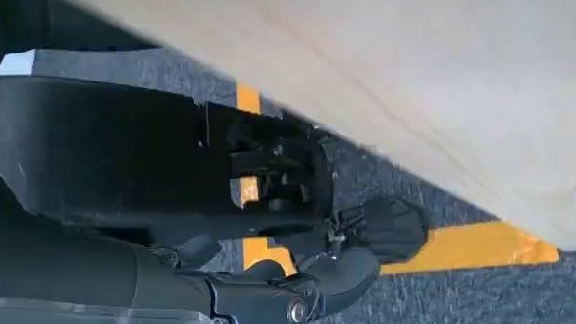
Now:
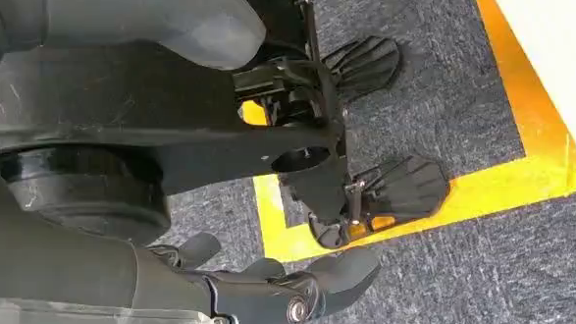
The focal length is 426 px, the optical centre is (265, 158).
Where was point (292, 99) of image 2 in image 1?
[284, 182]
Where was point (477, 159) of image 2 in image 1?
[457, 213]
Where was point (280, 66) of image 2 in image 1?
[276, 151]
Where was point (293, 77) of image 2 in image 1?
[288, 161]
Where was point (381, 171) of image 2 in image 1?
[364, 211]
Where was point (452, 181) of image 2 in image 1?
[431, 231]
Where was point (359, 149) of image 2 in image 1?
[347, 185]
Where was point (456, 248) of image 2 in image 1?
[426, 296]
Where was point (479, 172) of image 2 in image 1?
[456, 226]
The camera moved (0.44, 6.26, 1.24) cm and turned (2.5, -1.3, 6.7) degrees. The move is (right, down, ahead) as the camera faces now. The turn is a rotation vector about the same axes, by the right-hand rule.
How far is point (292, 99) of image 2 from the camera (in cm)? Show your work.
Match in image 1: (284, 182)
Lens distortion: small
With the camera's turn undone = (284, 182) rotated by (-2.5, 1.3, -6.7) degrees = (298, 198)
Shift in y = 198 - 99 = 99 px
Pixels from centre = 198 - 158 = 40 px
Depth = (focal length × move down - pixels from centre × move ahead) / shift = (426 × 6.26 - 40 × 1.24) / 99 = (2666.76 - 49.6) / 99 = 2617.16 / 99 = 26.4 cm
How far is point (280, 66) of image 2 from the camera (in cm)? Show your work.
Match in image 1: (276, 151)
Lens distortion: small
With the camera's turn undone = (276, 151) rotated by (-2.5, 1.3, -6.7) degrees = (286, 168)
Shift in y = 168 - 66 = 102 px
Pixels from centre = 168 - 158 = 10 px
Depth = (focal length × move down - pixels from centre × move ahead) / shift = (426 × 6.26 - 10 × 1.24) / 102 = (2666.76 - 12.4) / 102 = 2654.36 / 102 = 26.0 cm
